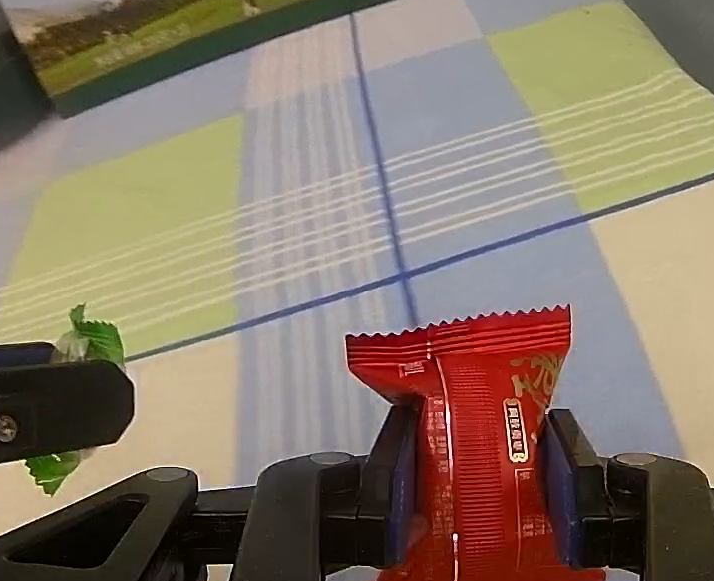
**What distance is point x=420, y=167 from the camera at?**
approximately 344 millimeters

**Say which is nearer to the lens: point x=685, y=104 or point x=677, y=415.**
point x=677, y=415

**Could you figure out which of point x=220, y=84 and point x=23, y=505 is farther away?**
point x=220, y=84

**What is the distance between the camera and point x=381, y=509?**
approximately 94 millimeters

